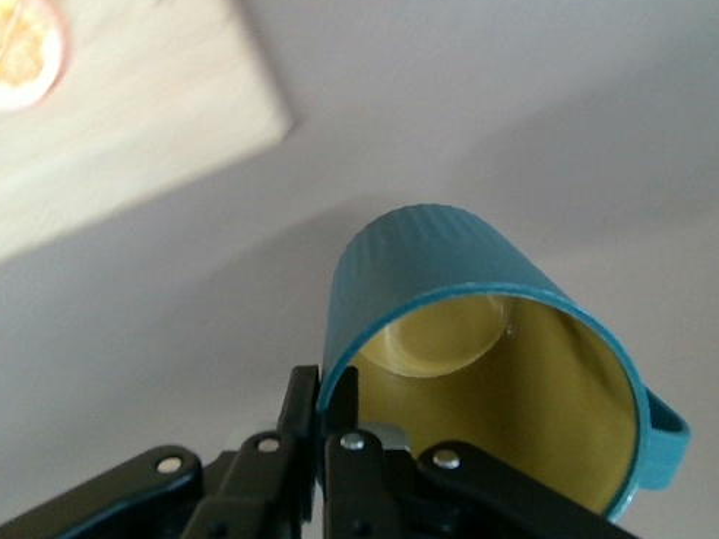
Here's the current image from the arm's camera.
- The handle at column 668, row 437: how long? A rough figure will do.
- approximately 2 centimetres
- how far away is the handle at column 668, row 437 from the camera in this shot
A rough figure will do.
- approximately 15 centimetres
